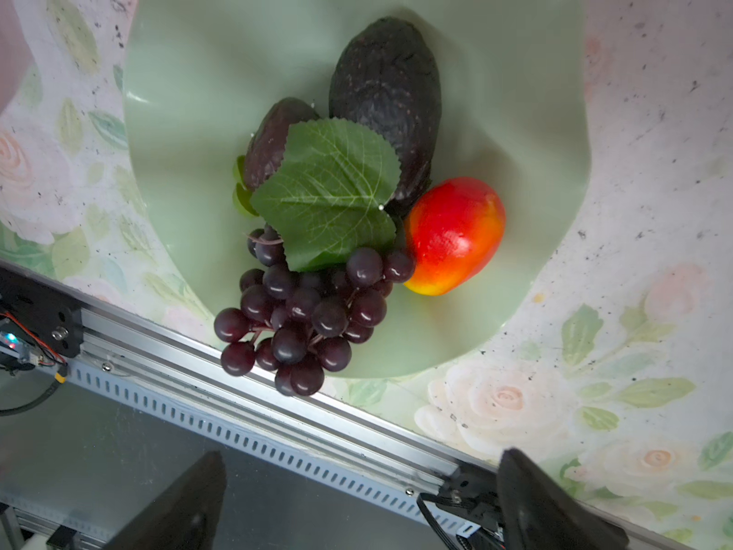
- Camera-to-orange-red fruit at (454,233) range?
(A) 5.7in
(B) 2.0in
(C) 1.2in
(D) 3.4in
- A
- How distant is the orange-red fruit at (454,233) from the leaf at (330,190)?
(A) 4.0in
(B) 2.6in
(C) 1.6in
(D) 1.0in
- B
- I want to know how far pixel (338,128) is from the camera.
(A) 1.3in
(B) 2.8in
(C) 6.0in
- C
